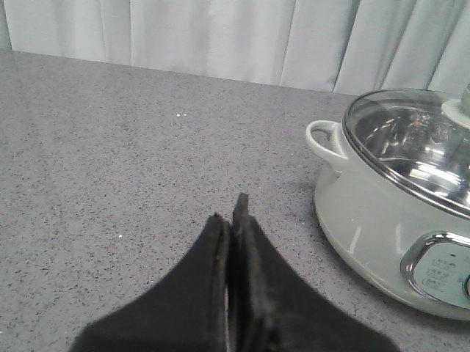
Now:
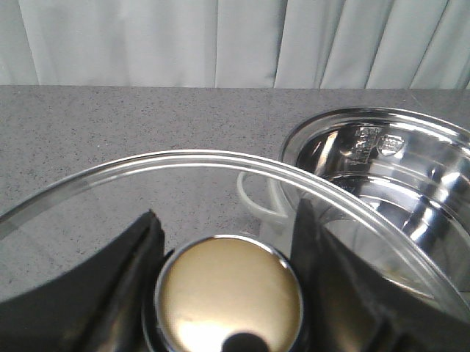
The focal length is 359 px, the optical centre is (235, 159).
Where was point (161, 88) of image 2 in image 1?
[231, 81]
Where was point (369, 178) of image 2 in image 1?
[417, 163]
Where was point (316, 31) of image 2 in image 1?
[379, 43]
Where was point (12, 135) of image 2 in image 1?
[109, 98]
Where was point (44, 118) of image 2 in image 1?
[135, 90]
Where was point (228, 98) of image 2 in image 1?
[290, 95]
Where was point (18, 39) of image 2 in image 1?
[123, 24]
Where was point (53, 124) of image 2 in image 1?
[142, 95]
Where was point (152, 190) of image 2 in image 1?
[221, 152]
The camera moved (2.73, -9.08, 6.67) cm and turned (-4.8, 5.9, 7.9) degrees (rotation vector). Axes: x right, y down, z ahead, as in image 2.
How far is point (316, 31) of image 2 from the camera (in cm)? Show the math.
Same point in image 1: (379, 43)
Lens distortion: small
Corrected for the turn = (379, 43) rotated by (4.8, -5.9, -7.9) degrees = (323, -3)
Parallax in y = -3 - 31 = -34 px
Pixels from centre = -3 - 159 = -162 px
Depth = (focal length × move down - pixels from centre × move ahead) / parallax = (359 × (-9.08) - (-162) × 6.67) / (-34) = (-3259.72 - (-1080.54)) / (-34) = -2179.18 / (-34) = 64.1 cm
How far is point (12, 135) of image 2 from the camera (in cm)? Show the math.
Same point in image 1: (109, 98)
Lens distortion: small
Corrected for the turn = (109, 98) rotated by (4.8, -5.9, -7.9) degrees = (53, 85)
Parallax in y = 85 - 135 = -50 px
Pixels from centre = 85 - 159 = -74 px
Depth = (focal length × move down - pixels from centre × move ahead) / parallax = (359 × (-9.08) - (-74) × 6.67) / (-50) = (-3259.72 - (-493.58)) / (-50) = -2766.14 / (-50) = 55.3 cm
